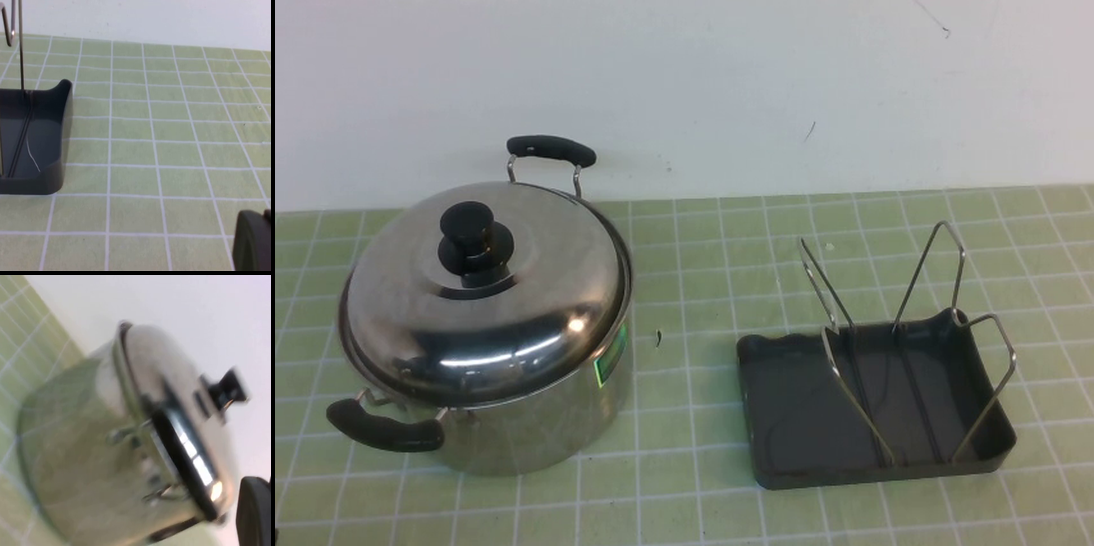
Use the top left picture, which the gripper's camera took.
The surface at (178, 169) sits 14.1in from the camera.
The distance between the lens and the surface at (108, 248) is 11.1in.
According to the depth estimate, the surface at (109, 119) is 16.1in from the camera.
